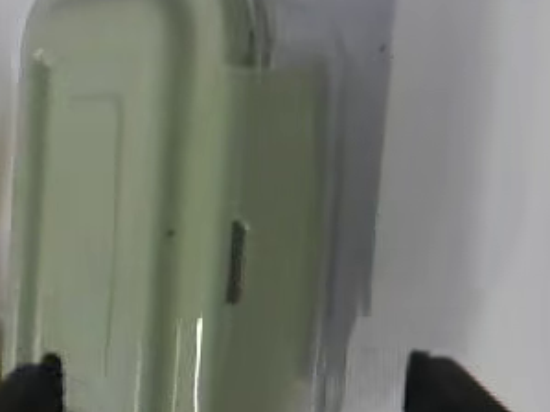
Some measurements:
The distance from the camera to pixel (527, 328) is 20.5 cm.
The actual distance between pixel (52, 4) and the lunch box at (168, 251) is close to 9.0 cm.
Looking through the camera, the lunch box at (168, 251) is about 20.2 cm away.
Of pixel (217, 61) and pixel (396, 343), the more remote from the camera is pixel (396, 343).
